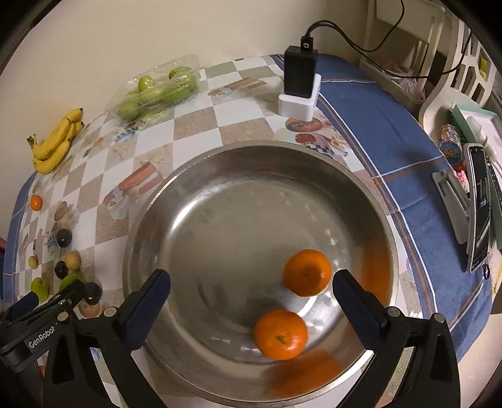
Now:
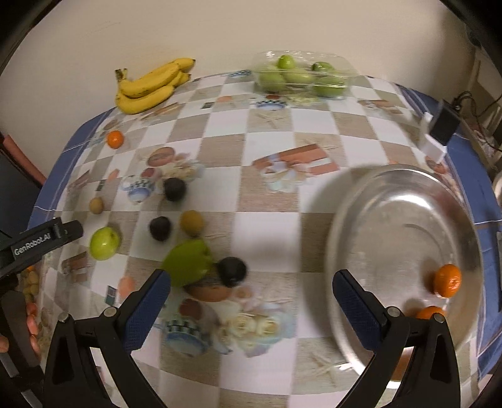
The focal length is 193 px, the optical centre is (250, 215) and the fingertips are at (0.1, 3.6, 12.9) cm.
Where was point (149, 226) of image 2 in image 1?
[55, 269]
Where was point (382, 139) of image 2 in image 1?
[224, 124]
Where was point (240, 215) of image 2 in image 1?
[96, 247]
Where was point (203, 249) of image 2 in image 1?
[73, 280]
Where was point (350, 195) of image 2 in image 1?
[144, 210]
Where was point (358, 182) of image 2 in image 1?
[155, 194]
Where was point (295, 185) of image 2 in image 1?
[127, 209]
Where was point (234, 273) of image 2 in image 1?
[91, 294]
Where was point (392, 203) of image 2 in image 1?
[214, 196]
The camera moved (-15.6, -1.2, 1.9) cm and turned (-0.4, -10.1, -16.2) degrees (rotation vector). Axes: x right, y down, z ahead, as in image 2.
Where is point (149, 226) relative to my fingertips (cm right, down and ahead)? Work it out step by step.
Match in image 1: (55, 269)
Lens distortion: too large to triangulate
Depth ~ 19.3 cm
Right of the camera ~ -11.2 cm
Down from the camera ~ 1.1 cm
Offset = (right, down, depth) - fingertips = (-11.2, 1.1, 19.3) - (0.1, 3.6, 12.9) = (-11.3, -2.5, 6.4) cm
Is that point where the fingertips would close? no
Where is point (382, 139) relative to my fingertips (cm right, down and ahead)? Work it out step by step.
Match in image 1: (224, 124)
Lens distortion: too large to triangulate
Depth ~ 22.2 cm
Right of the camera ~ 19.9 cm
Down from the camera ~ -11.5 cm
Offset = (right, down, depth) - fingertips = (19.9, -11.5, 22.2) - (0.1, 3.6, 12.9) = (19.8, -15.1, 9.3) cm
Is that point where the fingertips would close? no
